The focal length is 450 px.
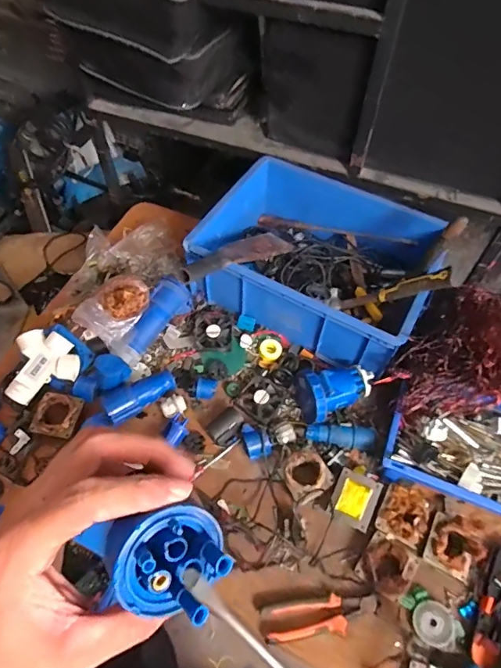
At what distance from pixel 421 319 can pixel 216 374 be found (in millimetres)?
425

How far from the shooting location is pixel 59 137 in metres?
1.609

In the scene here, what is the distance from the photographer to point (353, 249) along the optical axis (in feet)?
3.538

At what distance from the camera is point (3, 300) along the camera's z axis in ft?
4.527

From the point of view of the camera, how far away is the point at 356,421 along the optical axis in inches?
35.62

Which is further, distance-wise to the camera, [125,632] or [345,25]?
[345,25]

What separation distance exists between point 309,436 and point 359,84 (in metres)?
0.718

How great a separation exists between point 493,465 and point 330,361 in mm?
361

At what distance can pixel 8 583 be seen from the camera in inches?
7.59

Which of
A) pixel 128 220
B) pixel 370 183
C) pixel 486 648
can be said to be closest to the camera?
pixel 486 648

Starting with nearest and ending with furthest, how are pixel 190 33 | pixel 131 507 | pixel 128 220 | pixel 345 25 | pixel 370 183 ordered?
pixel 131 507, pixel 345 25, pixel 190 33, pixel 370 183, pixel 128 220

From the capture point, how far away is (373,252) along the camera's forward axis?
1064mm

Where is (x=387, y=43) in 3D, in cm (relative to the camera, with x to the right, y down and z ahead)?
(25.4, -54.0, 82.4)

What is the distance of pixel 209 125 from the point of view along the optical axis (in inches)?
44.39

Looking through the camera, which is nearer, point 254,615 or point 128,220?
point 254,615

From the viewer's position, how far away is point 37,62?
193.0 centimetres

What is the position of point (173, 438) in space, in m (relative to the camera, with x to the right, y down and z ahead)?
(-0.148, 0.201, 0.860)

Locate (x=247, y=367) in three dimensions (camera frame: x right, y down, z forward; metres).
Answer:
(-0.007, 0.072, 0.964)

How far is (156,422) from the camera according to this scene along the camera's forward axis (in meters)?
0.927

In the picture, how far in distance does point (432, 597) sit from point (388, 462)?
23.2 cm

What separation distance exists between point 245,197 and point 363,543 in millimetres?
755

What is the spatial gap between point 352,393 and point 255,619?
42.1 centimetres

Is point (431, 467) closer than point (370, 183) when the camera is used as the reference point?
Yes
